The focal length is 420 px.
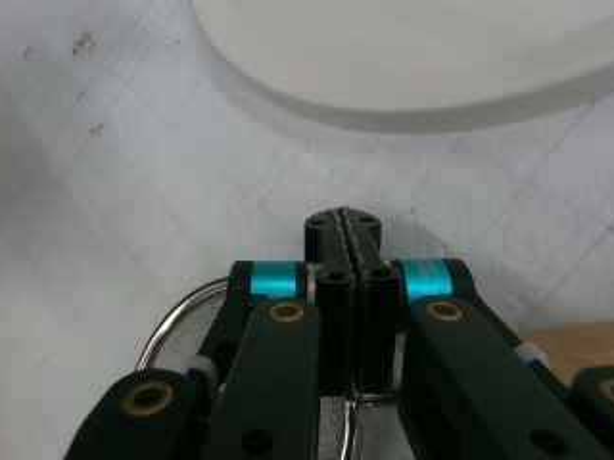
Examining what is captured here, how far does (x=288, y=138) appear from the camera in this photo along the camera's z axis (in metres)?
0.135

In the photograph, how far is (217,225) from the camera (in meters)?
0.141

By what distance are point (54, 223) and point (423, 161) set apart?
16.2 centimetres

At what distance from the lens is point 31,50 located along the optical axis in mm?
232

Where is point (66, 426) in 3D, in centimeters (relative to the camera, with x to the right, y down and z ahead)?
(-9.0, 7.4, 15.3)

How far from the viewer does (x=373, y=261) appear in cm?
7.7

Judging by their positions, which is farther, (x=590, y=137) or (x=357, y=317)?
(x=590, y=137)

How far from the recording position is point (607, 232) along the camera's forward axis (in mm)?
91

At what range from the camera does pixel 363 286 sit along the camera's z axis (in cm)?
7.4

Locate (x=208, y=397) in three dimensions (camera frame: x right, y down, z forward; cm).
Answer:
(-1.5, 2.5, 6.2)

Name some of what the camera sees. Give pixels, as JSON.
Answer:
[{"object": "handle", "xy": [377, 401]}]

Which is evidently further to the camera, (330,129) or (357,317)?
(330,129)

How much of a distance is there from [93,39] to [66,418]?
0.175 m

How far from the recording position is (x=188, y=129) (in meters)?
0.158

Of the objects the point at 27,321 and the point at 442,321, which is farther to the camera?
the point at 27,321

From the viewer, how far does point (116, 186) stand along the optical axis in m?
0.170

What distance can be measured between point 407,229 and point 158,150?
105 millimetres
